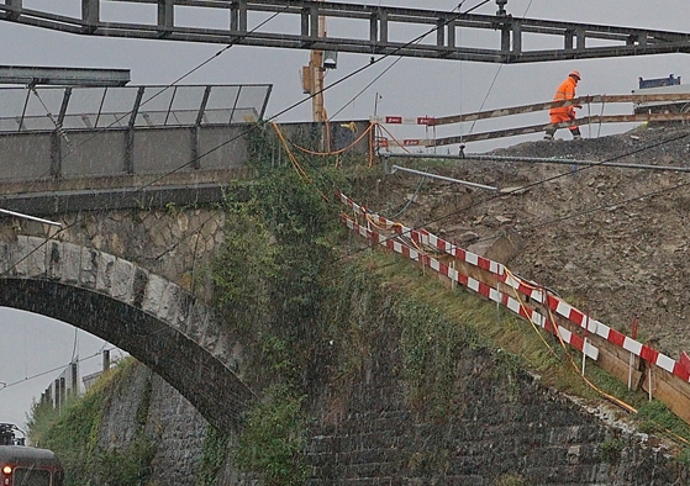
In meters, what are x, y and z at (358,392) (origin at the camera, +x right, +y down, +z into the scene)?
(0.20, 2.26, 21.45)

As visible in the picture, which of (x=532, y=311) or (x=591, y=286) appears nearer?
(x=532, y=311)

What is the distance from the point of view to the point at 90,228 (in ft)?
74.9

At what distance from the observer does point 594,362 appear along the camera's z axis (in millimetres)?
16940

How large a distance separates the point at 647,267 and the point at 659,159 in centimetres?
282

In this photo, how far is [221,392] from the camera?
2490 centimetres

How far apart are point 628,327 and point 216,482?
26.9ft

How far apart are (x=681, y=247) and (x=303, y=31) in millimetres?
12312

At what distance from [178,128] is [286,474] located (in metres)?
6.07

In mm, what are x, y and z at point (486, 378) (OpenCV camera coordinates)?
(1798, 1713, 18093)

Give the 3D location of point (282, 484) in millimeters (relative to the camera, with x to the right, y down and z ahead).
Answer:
(-1000, 3832, 22545)

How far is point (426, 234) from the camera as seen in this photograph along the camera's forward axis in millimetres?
21938

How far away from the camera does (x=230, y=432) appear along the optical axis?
2578 centimetres

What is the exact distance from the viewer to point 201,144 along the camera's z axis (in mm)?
24277

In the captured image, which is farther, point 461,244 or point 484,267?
point 461,244

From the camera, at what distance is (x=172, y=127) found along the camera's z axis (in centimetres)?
2398

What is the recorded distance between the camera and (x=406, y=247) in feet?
72.4

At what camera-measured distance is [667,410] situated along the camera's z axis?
15565 millimetres

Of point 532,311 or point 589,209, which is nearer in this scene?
point 532,311

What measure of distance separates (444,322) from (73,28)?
7489 mm

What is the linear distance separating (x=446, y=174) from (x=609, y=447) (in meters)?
11.1
